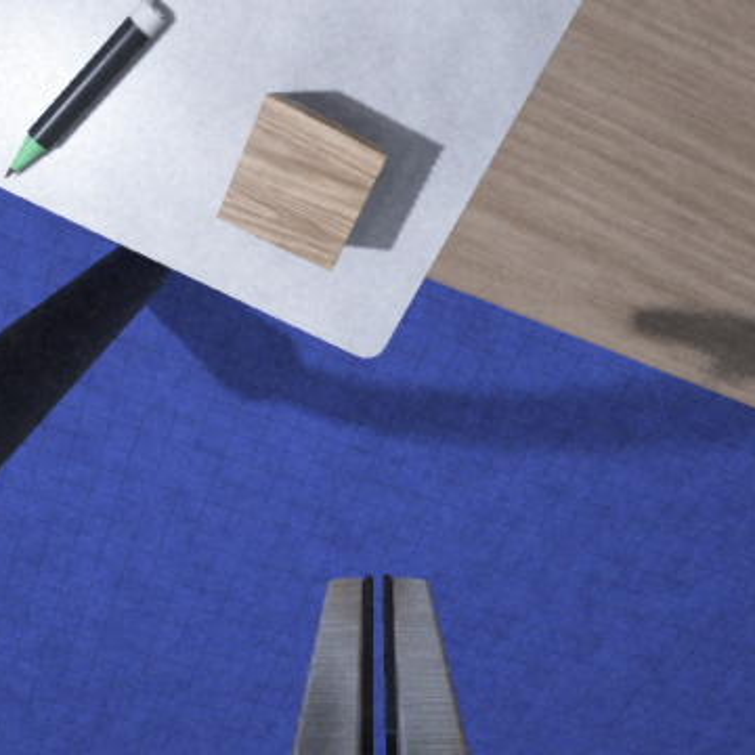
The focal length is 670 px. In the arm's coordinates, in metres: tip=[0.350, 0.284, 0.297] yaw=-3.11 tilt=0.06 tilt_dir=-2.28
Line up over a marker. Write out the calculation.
Marker: at (89, 82)
Spot straight below the gripper: (355, 281)
Error right in the image ≈ -0.120 m
Error up in the image ≈ 0.100 m
Image right, in the arm's axes = (cos(yaw), sin(yaw)) = (cos(-3.11), sin(-3.11)) = (-1.000, -0.032)
Image up, in the arm's axes = (-sin(yaw), cos(yaw)) = (0.032, -1.000)
Move = error right × image right + error up × image up = -0.120 × (-1.000, -0.032) + 0.100 × (0.032, -1.000) = (0.123, -0.096) m
Goal = tip + move = (0.350, 0.284) + (0.123, -0.096) = (0.473, 0.188) m
Distance to move = √(0.123² + (-0.096)²) = 0.156 m
Already lined up (within 0.02 m)? 0.156 ≥ 0.02, so no
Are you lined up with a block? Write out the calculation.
Block: at (300, 181)
Spot straight below the gripper: (355, 281)
Error right in the image ≈ -0.022 m
Error up in the image ≈ 0.060 m
Image right, in the arm's axes = (cos(yaw), sin(yaw)) = (cos(-3.11), sin(-3.11)) = (-1.000, -0.032)
Image up, in the arm's axes = (-sin(yaw), cos(yaw)) = (0.032, -1.000)
Move = error right × image right + error up × image up = -0.022 × (-1.000, -0.032) + 0.060 × (0.032, -1.000) = (0.024, -0.059) m
Goal = tip + move = (0.350, 0.284) + (0.024, -0.059) = (0.374, 0.225) m
Distance to move = √(0.024² + (-0.059)²) = 0.064 m
Lined up (within 0.02 m)? 0.064 ≥ 0.02, so no
